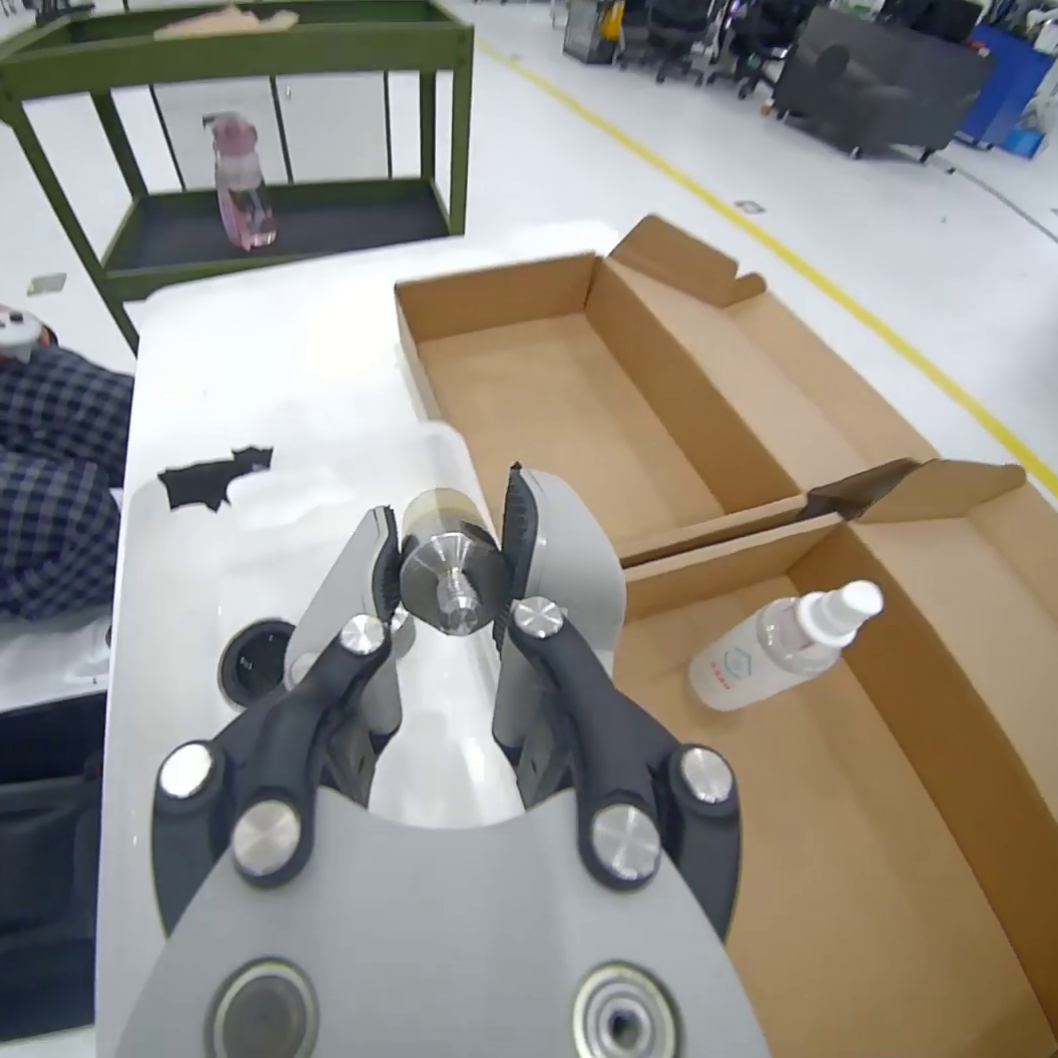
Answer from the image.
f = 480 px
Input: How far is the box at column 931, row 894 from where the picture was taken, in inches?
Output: The camera is 9.3 inches from the box at column 931, row 894.
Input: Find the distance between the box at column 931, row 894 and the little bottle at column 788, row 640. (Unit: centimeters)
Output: I'd say 19.3 centimeters.
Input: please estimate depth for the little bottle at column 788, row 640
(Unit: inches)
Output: The little bottle at column 788, row 640 sits about 8.5 inches away.
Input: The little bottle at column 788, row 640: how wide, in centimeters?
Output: My estimate is 3.9 centimeters.
